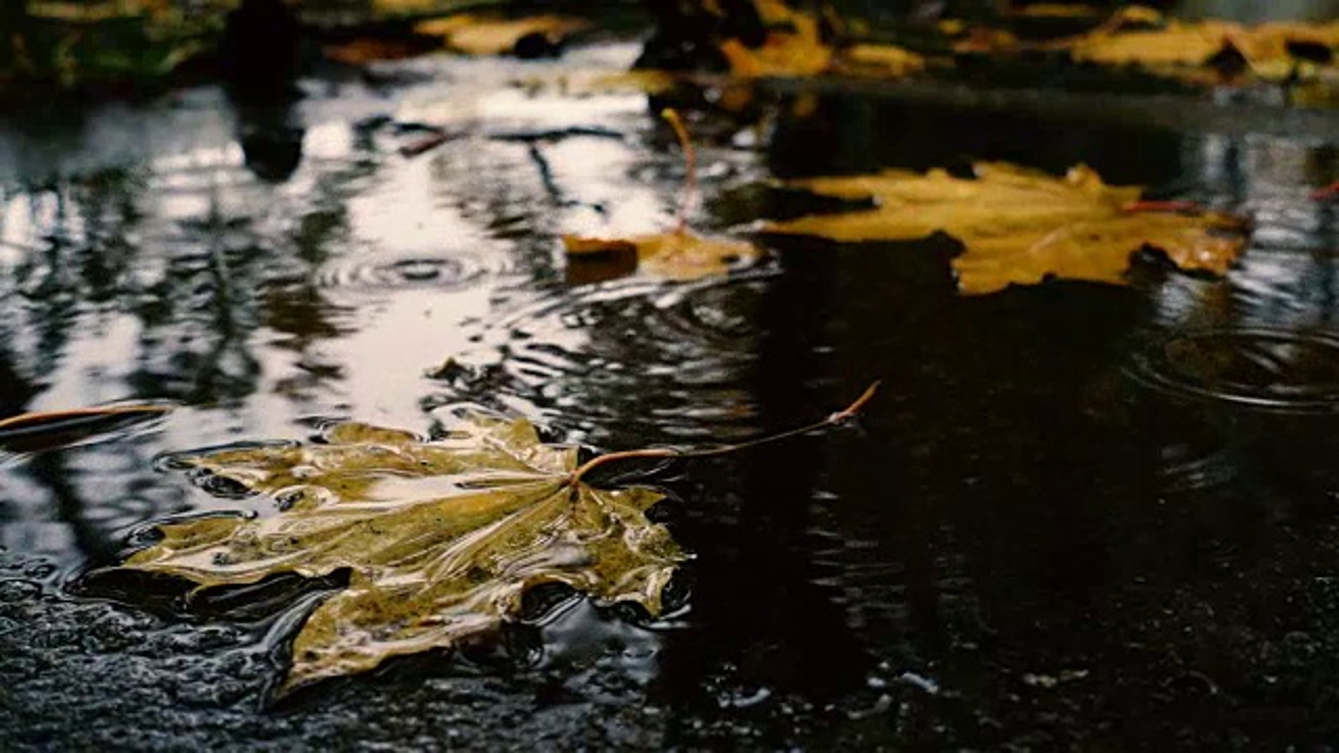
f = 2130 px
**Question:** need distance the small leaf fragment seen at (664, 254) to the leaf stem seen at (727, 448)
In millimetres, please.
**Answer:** approx 182 mm

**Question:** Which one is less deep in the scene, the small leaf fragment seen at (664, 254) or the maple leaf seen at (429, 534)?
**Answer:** The maple leaf.

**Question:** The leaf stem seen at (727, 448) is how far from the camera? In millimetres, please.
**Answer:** Roughly 517 mm from the viewpoint.

